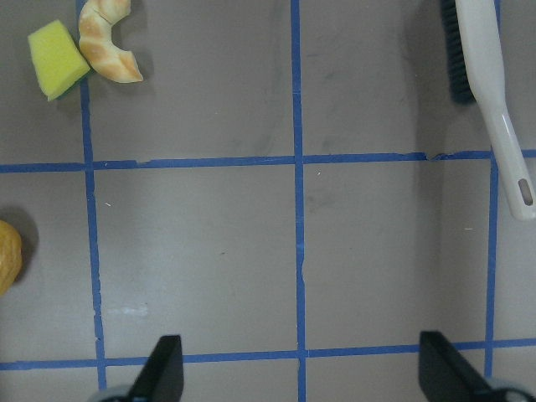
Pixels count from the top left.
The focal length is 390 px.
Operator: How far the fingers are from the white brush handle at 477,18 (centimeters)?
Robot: about 40.7 centimeters
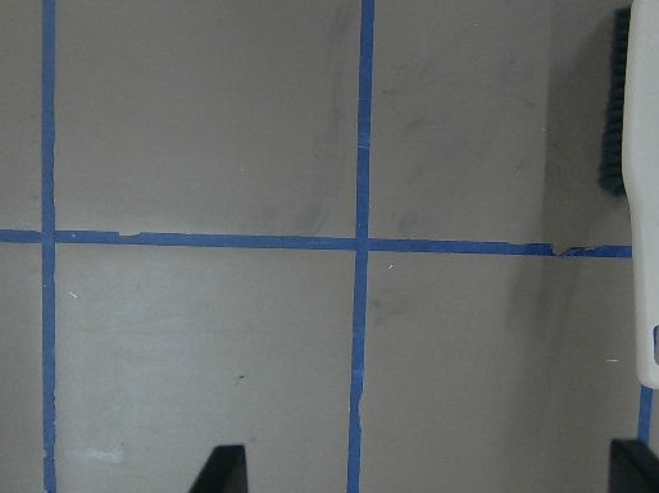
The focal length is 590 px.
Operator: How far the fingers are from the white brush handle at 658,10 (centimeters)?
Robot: about 38.2 centimeters
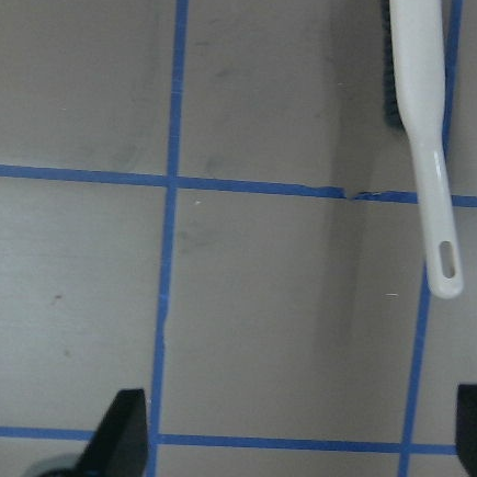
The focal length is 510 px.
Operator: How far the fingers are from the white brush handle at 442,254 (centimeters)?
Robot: about 26.7 centimeters
